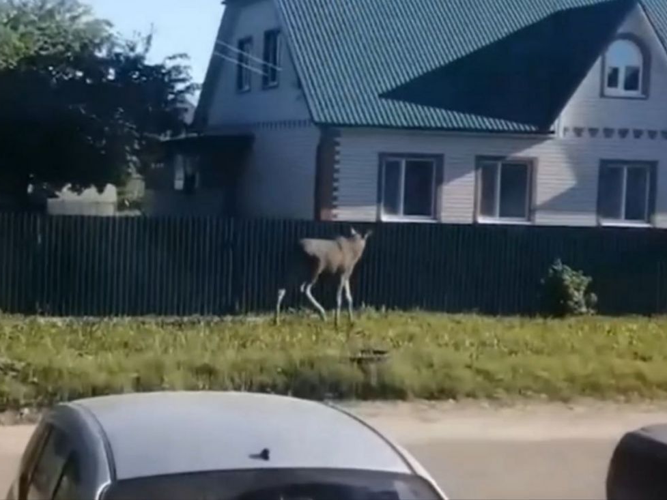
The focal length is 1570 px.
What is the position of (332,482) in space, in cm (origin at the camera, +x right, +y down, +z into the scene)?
(0, 79, 532)

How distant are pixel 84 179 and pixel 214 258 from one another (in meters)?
13.8

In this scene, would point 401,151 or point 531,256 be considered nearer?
point 531,256

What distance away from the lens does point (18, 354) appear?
17.2 metres

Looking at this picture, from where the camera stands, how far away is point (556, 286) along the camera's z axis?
27.6 m

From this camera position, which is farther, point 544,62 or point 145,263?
point 544,62

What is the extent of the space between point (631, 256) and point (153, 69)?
1616 centimetres

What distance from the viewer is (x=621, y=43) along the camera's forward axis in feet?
114

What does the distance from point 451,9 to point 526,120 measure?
13.3ft

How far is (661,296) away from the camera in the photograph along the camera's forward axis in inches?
1160

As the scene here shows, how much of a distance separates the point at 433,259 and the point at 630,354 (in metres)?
8.40

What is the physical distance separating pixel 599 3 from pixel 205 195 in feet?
35.6

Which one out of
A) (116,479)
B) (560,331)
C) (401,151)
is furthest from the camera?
(401,151)

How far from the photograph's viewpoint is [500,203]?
34.8 m

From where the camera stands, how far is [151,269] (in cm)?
2657

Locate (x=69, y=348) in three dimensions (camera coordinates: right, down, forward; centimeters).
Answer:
(-310, 115, 1844)

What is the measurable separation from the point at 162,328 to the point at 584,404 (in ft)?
24.8

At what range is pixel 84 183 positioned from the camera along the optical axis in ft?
132

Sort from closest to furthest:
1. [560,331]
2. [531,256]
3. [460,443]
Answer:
[460,443]
[560,331]
[531,256]

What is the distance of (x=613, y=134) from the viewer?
35.1 meters

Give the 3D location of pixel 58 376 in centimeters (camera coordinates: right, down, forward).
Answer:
(-277, 128, 1583)

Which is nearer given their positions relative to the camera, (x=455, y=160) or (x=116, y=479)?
(x=116, y=479)

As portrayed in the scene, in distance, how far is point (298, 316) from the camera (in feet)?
82.1
